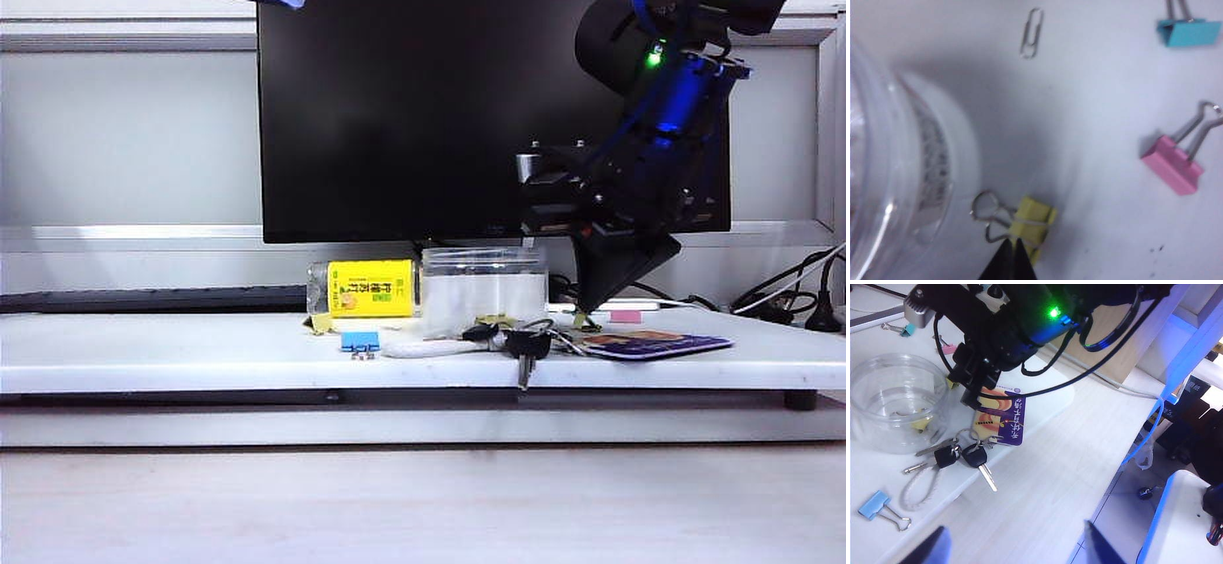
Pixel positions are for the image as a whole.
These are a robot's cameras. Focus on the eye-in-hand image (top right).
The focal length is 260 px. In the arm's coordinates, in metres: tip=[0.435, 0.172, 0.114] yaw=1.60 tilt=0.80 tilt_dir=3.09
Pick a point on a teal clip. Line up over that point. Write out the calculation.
Teal clip: at (1190, 32)
Where the gripper would land: (1015, 234)
Offset right in the picture ≈ 0.082 m
Offset up in the picture ≈ 0.099 m
Picture right, in the arm's axes = (cos(yaw), sin(yaw)) = (cos(1.60), sin(1.60)) = (-0.029, 1.000)
Picture up, in the arm's axes = (-sin(yaw), cos(yaw)) = (-1.000, -0.029)
Move = offset right × picture right + offset up × picture up = 0.082 × (-0.029, 1.000) + 0.099 × (-1.000, -0.029) = (-0.101, 0.079) m
Target = tip + move = (0.435, 0.172) + (-0.101, 0.079) = (0.334, 0.251) m
Distance to move = √((-0.101)² + 0.079²) = 0.128 m
Already lined up (within 0.02 m)? 0.128 ≥ 0.02, so no
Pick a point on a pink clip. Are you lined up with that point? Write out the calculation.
Pink clip: at (1173, 167)
Where the gripper would land: (1015, 234)
Offset right in the picture ≈ 0.070 m
Offset up in the picture ≈ 0.032 m
Picture right, in the arm's axes = (cos(yaw), sin(yaw)) = (cos(1.60), sin(1.60)) = (-0.029, 1.000)
Picture up, in the arm's axes = (-sin(yaw), cos(yaw)) = (-1.000, -0.029)
Move = offset right × picture right + offset up × picture up = 0.070 × (-0.029, 1.000) + 0.032 × (-1.000, -0.029) = (-0.034, 0.069) m
Target = tip + move = (0.435, 0.172) + (-0.034, 0.069) = (0.401, 0.241) m
Distance to move = √((-0.034)² + 0.069²) = 0.077 m
Lined up (within 0.02 m)? 0.077 ≥ 0.02, so no
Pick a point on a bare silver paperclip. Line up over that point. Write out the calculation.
Bare silver paperclip: at (1031, 32)
Where the gripper would land: (1015, 234)
Offset right in the picture ≈ 0.003 m
Offset up in the picture ≈ 0.101 m
Picture right, in the arm's axes = (cos(yaw), sin(yaw)) = (cos(1.60), sin(1.60)) = (-0.029, 1.000)
Picture up, in the arm's axes = (-sin(yaw), cos(yaw)) = (-1.000, -0.029)
Move = offset right × picture right + offset up × picture up = 0.003 × (-0.029, 1.000) + 0.101 × (-1.000, -0.029) = (-0.101, 0.000) m
Target = tip + move = (0.435, 0.172) + (-0.101, 0.000) = (0.334, 0.172) m
Distance to move = √((-0.101)² + 0.000²) = 0.101 m
Already lined up (within 0.02 m)? 0.101 ≥ 0.02, so no
